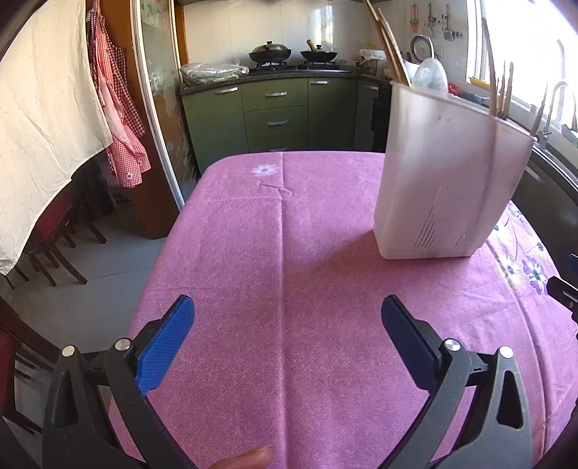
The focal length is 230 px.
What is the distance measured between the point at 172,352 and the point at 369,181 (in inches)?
12.57

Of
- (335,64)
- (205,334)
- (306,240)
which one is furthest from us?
(335,64)

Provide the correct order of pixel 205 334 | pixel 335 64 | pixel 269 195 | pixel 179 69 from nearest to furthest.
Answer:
pixel 205 334
pixel 269 195
pixel 179 69
pixel 335 64

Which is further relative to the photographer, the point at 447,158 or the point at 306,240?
the point at 306,240

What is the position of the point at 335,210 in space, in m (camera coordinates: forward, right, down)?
(0.268, 0.057, -0.029)

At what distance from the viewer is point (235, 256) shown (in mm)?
223

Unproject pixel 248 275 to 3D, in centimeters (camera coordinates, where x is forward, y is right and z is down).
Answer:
(20.5, -3.7, 3.8)

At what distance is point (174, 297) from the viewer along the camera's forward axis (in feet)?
0.617

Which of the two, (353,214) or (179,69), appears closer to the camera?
(353,214)

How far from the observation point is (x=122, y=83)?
1.996ft

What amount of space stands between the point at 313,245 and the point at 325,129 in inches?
64.59

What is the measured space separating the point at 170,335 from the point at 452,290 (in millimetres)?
234

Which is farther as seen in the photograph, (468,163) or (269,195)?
(269,195)

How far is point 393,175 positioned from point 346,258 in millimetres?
92

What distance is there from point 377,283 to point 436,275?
6.9cm

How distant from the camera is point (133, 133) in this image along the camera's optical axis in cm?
76.6

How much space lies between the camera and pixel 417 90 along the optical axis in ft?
0.332

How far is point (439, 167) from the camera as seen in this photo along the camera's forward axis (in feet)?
0.423

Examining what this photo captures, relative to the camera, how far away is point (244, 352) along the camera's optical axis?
152 mm

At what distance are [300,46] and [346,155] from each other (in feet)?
6.271

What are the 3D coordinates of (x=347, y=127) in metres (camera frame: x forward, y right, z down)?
(1.634, 0.477, -0.864)

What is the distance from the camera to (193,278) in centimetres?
20.4

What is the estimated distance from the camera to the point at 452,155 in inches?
4.71
